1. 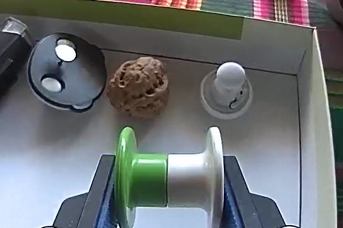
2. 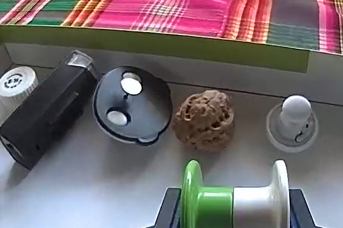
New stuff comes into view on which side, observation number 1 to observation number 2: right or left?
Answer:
Left.
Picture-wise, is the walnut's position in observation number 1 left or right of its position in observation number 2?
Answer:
Left.
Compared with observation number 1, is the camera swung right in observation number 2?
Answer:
No.
